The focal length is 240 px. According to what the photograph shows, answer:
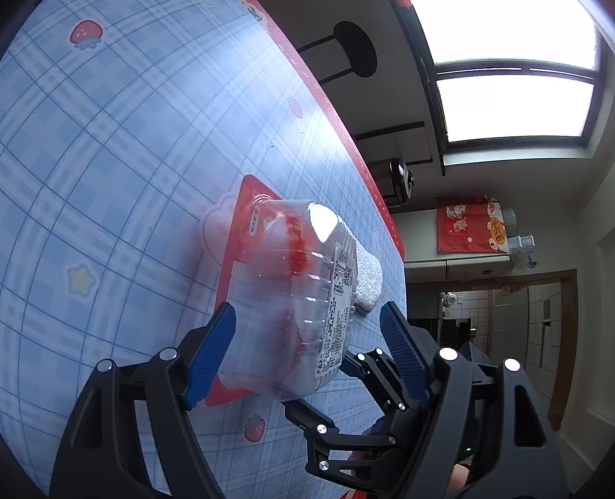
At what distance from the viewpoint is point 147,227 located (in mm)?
106

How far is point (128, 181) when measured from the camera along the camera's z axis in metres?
0.096

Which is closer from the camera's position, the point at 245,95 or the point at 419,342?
the point at 419,342

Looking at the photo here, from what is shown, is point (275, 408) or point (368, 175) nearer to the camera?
point (275, 408)

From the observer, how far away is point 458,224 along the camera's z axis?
153.6cm

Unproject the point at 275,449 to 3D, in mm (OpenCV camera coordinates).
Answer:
(-31, 187, 166)

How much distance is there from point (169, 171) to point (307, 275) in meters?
0.098

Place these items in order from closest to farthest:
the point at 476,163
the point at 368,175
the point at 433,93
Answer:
the point at 368,175, the point at 433,93, the point at 476,163

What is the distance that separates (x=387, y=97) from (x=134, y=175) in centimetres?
125.4

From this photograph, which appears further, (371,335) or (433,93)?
(433,93)

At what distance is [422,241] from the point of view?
1662 millimetres

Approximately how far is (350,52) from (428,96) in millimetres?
532

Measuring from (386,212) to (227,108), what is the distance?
0.449 metres

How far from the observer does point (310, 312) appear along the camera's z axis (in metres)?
0.114

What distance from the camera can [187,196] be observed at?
0.128 meters

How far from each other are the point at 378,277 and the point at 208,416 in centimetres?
30.8

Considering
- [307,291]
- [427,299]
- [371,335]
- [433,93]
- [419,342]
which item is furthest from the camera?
[427,299]

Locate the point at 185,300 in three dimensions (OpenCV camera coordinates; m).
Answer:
(-0.070, 0.030, 0.123)

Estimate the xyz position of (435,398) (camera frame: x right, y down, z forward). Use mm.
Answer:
(40, 48, 58)

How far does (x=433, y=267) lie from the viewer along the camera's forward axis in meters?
1.573

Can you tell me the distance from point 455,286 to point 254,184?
228.4 centimetres

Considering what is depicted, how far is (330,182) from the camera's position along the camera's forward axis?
11.43 inches

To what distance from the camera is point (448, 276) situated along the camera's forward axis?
5.590 ft
